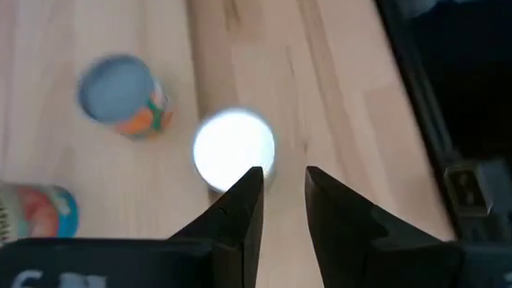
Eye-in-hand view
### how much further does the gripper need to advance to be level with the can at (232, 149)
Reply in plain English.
The remaining forward travel before the fingers are even with the can at (232, 149) is 11.6 centimetres.

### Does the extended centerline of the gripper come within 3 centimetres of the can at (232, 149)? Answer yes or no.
No

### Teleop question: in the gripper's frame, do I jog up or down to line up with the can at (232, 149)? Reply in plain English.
In the tool frame, the vertical direction toward the can at (232, 149) is down.

